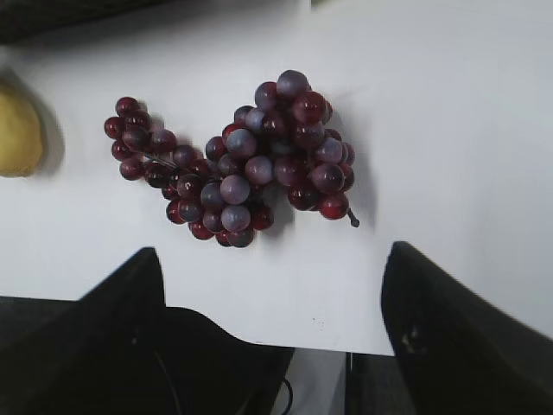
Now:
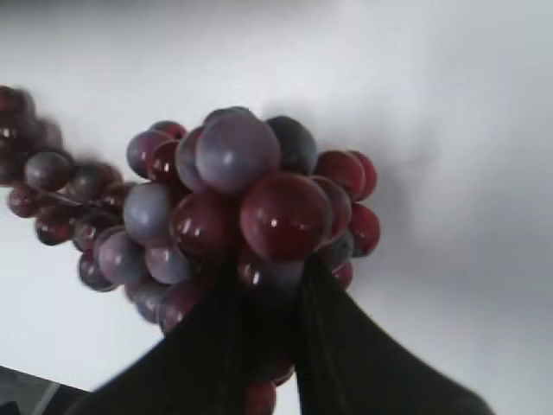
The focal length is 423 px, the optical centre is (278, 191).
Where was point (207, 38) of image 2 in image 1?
[225, 40]
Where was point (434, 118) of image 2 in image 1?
[361, 66]
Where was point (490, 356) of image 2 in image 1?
[421, 214]
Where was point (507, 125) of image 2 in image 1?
[401, 64]
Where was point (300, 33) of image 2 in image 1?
[279, 29]
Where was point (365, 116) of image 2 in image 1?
[322, 71]
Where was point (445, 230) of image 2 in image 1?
[378, 133]
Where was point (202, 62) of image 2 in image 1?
[223, 54]
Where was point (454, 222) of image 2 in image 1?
[383, 127]
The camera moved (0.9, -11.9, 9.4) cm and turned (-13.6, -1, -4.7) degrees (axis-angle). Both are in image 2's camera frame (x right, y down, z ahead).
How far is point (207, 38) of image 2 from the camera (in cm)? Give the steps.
Same point in image 1: (225, 40)
Lens distortion: small
Corrected for the turn = (225, 40) rotated by (13.6, 1, 4.7) degrees = (245, -90)
Parallax in y = -90 - 38 = -128 px
Pixels from centre = -90 - 191 = -281 px
Depth = (focal length * move down - pixels from centre * move ahead) / parallax = (423 * (-11.9) - (-281) * 9.4) / (-128) = (-5033.7 - (-2641.4)) / (-128) = -2392.3 / (-128) = 18.7 cm
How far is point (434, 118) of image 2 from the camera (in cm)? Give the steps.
Same point in image 1: (361, 66)
Lens distortion: small
Corrected for the turn = (361, 66) rotated by (13.6, 1, 4.7) degrees = (393, -46)
Parallax in y = -46 - 118 = -164 px
Pixels from centre = -46 - 191 = -237 px
Depth = (focal length * move down - pixels from centre * move ahead) / parallax = (423 * (-11.9) - (-237) * 9.4) / (-164) = (-5033.7 - (-2227.8)) / (-164) = -2805.9 / (-164) = 17.1 cm
